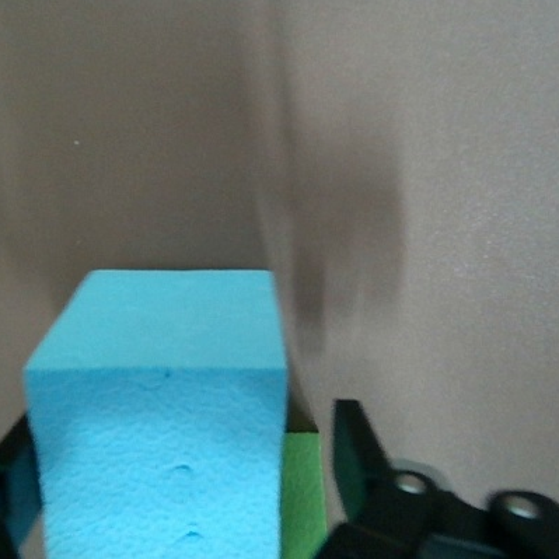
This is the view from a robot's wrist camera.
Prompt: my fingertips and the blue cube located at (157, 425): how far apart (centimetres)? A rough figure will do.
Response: 5 centimetres.

